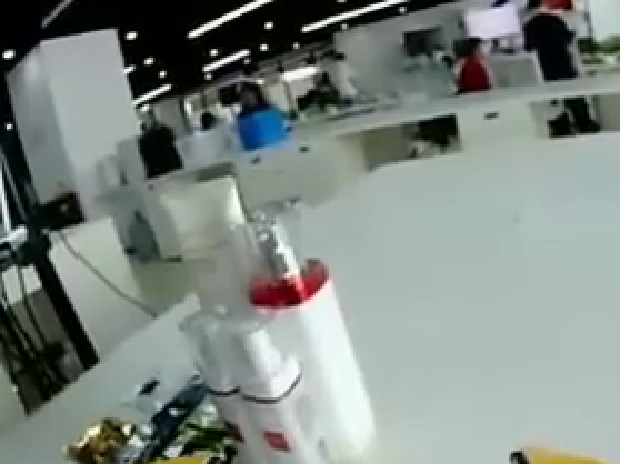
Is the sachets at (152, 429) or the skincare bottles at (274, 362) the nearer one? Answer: the skincare bottles
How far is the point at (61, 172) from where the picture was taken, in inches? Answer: 155.2 inches
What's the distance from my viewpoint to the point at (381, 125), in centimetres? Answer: 271.9 centimetres
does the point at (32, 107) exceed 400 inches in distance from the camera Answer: no
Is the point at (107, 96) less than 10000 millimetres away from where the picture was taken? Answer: yes
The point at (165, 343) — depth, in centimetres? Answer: 54.5 centimetres
